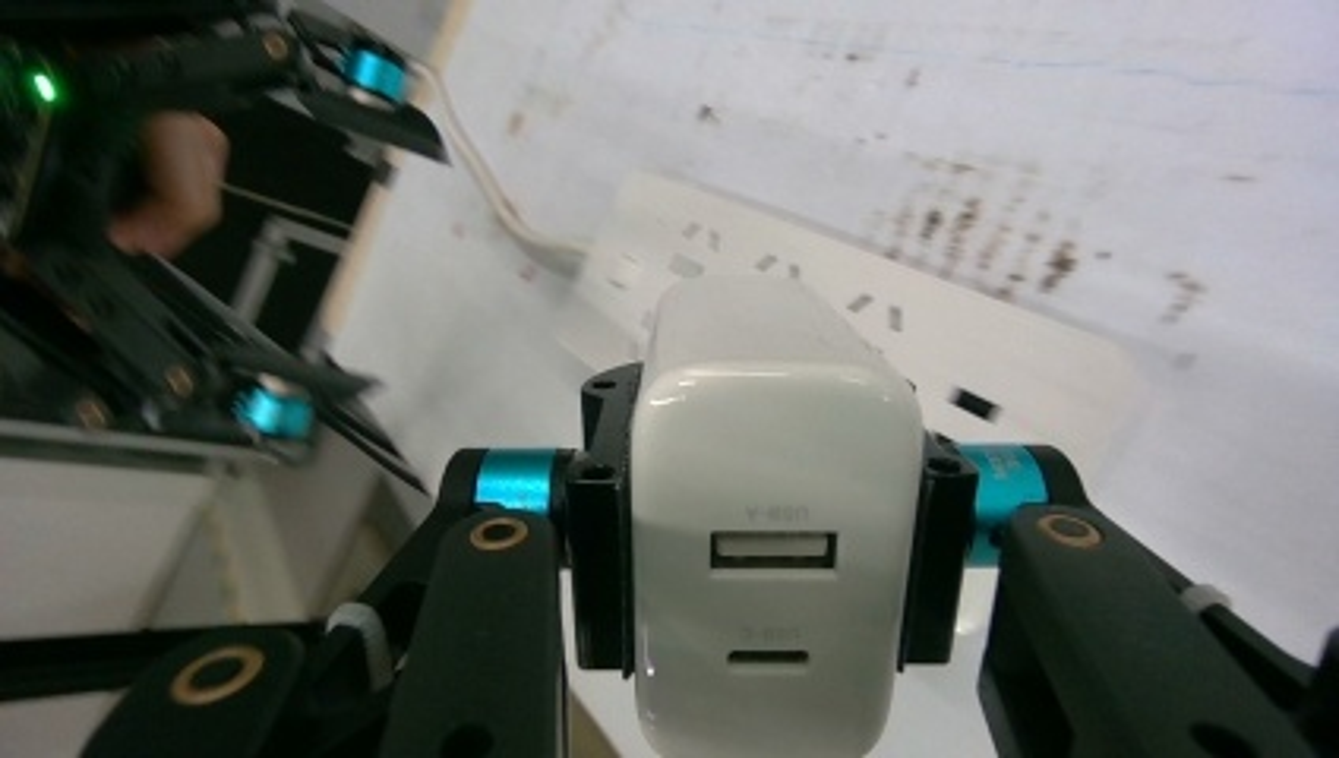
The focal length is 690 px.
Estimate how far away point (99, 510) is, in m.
2.426
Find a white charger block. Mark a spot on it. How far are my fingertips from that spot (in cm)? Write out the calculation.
Where the fingertips would meet: pixel (722, 418), depth ≈ 11.2 cm
White charger block: pixel (778, 434), depth ≈ 7.2 cm
Ahead = object depth - fingertip depth = 7.2 - 11.2 = -4.0 cm
Right of the fingertips ≈ 0.3 cm
Down from the fingertips ≈ -0.1 cm
Distance = √(ahead² + right² + down²) = √((-4.0)² + 0.3² + (-0.1)²) = 4.0 cm
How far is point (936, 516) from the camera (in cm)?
7.9
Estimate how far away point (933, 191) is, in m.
0.241
